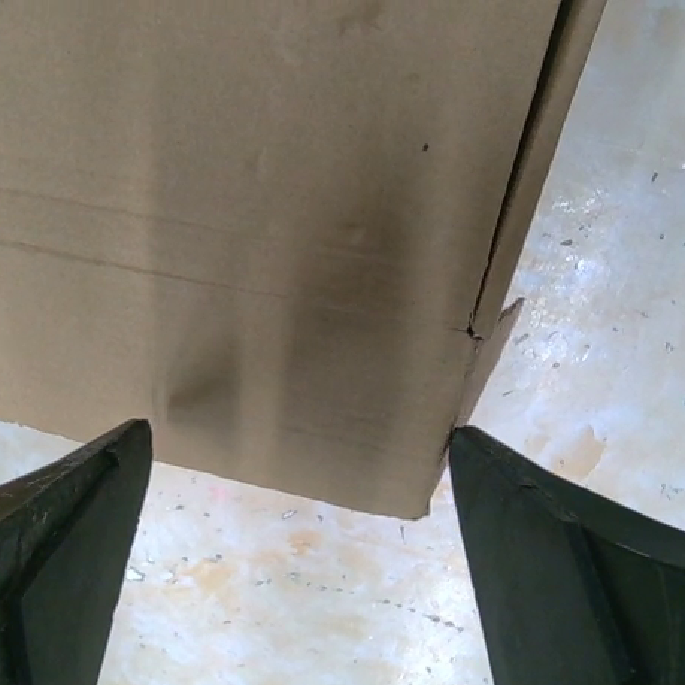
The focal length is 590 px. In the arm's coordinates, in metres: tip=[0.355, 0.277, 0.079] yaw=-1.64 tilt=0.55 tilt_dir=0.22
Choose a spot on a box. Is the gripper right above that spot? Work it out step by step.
Box: pixel (230, 223)
Going straight down, the gripper lands at: (295, 440)
Gap right in the image ≈ -0.014 m
Gap up in the image ≈ 0.055 m
Image right, in the arm's axes = (cos(yaw), sin(yaw)) = (cos(-1.64), sin(-1.64)) = (-0.069, -0.998)
Image up, in the arm's axes = (-sin(yaw), cos(yaw)) = (0.998, -0.069)
Move = gap right × image right + gap up × image up = -0.014 × (-0.069, -0.998) + 0.055 × (0.998, -0.069) = (0.056, 0.010) m
Goal = tip + move = (0.355, 0.277) + (0.056, 0.010) = (0.411, 0.287) m
Length of the move = √(0.056² + 0.010²) = 0.057 m
Lined up (within 0.02 m)? 0.057 ≥ 0.02, so no
